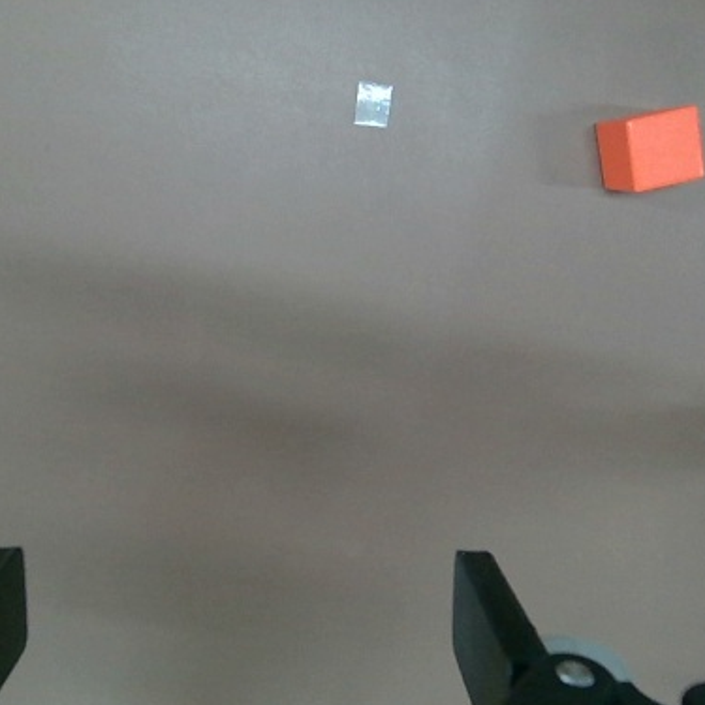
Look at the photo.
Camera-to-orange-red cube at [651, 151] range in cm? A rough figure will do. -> 49 centimeters.
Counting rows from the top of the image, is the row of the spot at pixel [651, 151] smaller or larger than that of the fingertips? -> Smaller.
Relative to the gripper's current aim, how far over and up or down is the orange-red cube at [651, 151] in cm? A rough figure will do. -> 25 centimeters right, then 13 centimeters up.
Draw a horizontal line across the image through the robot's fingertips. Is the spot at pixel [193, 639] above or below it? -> Below.
